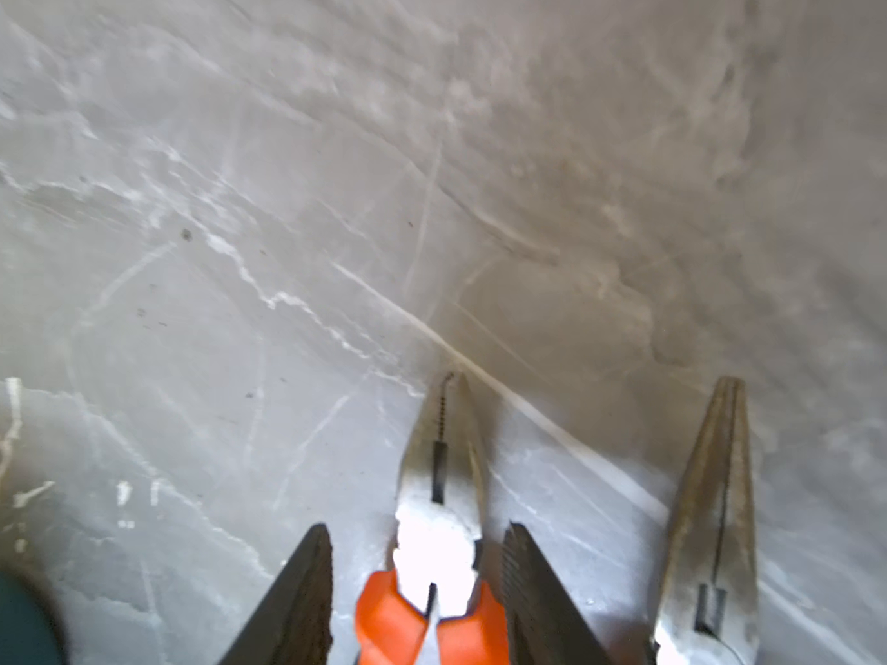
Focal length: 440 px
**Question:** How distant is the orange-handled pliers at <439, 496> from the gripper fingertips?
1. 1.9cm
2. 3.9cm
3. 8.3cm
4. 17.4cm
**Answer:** 1

